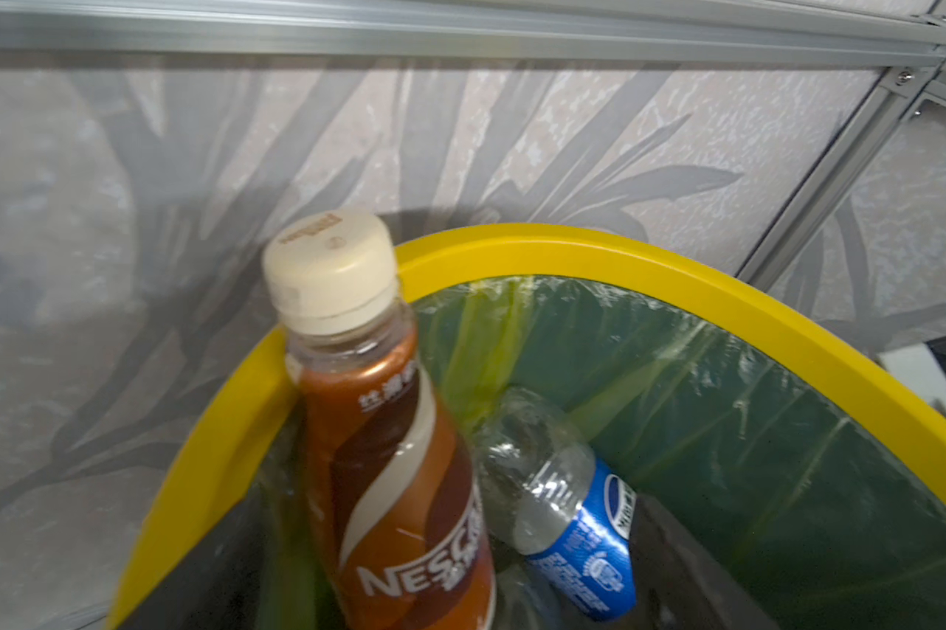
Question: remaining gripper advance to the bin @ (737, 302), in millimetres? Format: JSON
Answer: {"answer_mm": 116}

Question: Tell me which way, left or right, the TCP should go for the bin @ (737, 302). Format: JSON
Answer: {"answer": "right"}

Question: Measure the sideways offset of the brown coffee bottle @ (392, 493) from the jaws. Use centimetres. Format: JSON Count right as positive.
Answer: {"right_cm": -1.3}

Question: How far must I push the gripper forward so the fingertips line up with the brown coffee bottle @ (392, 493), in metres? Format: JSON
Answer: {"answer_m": 0.031}

